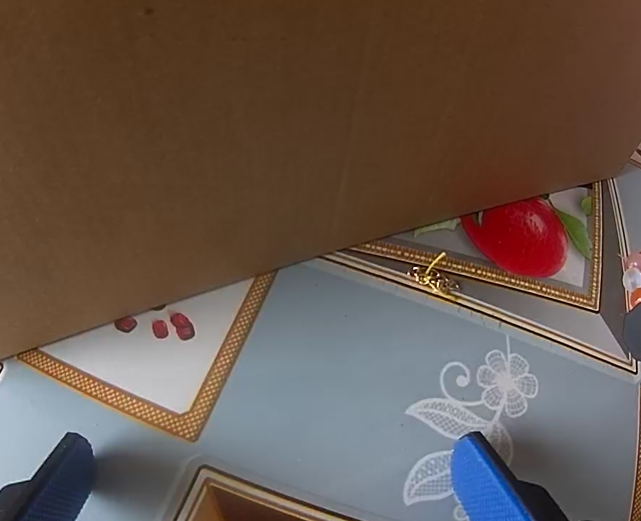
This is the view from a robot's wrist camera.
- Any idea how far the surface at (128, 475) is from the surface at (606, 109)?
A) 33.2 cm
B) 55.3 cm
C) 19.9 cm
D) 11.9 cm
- C
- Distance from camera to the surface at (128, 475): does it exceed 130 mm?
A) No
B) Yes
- A
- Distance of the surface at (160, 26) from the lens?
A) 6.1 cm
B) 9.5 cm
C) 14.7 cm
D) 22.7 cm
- A
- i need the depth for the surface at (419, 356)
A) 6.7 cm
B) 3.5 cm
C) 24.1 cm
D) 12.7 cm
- D
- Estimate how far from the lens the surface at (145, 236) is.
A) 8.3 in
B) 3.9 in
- B
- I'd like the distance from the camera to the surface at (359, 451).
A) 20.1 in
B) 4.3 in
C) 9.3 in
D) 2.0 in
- B
